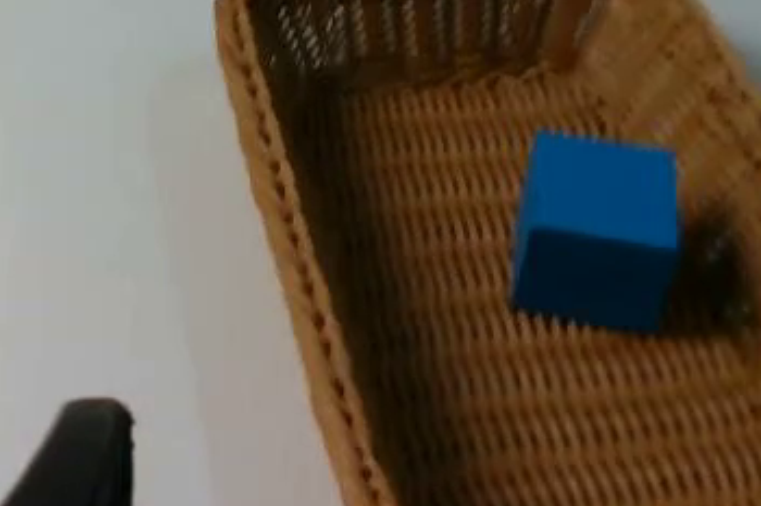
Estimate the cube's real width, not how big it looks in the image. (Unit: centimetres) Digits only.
5.3

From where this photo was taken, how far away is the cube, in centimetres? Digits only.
46.0

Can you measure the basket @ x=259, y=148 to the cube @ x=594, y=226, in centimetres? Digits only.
12.0

